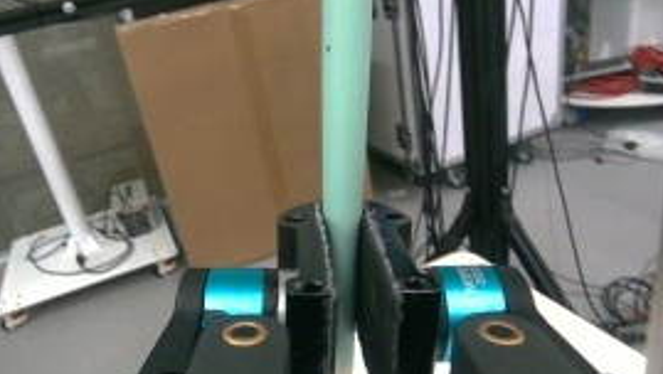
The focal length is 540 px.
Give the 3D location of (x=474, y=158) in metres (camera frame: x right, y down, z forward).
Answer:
(0.352, -0.067, 1.380)

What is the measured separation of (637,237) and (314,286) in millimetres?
2035

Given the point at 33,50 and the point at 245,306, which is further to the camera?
the point at 33,50

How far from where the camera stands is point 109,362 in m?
1.526

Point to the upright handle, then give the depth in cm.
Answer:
(346, 82), 8.8 cm

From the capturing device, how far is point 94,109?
87.50 inches

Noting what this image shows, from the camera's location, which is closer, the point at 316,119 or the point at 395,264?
the point at 395,264

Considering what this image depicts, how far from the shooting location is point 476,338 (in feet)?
0.224

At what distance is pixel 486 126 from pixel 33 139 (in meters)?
1.465

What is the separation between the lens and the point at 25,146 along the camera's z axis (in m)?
2.171

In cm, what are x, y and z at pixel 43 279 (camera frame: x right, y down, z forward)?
(-109.6, 35.0, 192.1)

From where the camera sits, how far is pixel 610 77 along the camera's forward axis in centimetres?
273.8

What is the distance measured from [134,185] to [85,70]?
52.7cm

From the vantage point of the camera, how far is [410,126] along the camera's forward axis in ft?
7.333

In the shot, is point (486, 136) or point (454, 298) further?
point (486, 136)

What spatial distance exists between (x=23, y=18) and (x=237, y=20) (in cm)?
91.0

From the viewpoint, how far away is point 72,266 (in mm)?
1981

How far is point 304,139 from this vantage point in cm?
192.9
